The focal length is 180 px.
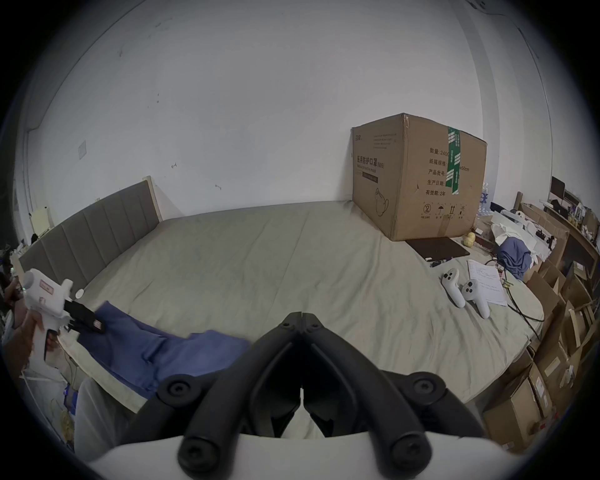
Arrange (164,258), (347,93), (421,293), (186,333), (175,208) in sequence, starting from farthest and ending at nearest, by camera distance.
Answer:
(175,208)
(347,93)
(164,258)
(421,293)
(186,333)

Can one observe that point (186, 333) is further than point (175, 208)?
No

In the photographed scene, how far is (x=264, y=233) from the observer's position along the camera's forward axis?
78.3 centimetres

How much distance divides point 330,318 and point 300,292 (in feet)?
0.369

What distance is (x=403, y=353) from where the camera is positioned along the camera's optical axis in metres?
0.272

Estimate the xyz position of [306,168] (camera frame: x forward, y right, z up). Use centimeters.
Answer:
(109.1, 4.6, 46.2)

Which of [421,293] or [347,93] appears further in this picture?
[347,93]

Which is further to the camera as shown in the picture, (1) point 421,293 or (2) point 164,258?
(2) point 164,258

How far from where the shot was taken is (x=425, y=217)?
616 millimetres

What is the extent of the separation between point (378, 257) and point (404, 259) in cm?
9.9

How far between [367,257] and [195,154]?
3.995ft

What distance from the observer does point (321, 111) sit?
909 mm

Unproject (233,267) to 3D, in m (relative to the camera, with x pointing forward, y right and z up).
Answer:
(0.563, -0.221, -0.092)

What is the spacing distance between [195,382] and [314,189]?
3.898 feet

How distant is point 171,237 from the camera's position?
0.828 m

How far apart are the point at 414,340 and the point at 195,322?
0.514 metres

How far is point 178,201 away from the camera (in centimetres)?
114.5

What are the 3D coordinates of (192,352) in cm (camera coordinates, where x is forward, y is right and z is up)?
(28.2, -22.6, -23.6)

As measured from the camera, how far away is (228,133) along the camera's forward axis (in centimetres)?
95.4

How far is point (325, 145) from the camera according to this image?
1.018 metres

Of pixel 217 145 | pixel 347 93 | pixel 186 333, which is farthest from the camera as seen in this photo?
pixel 217 145

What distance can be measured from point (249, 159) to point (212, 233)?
0.546 meters

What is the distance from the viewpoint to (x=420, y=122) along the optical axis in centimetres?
43.9
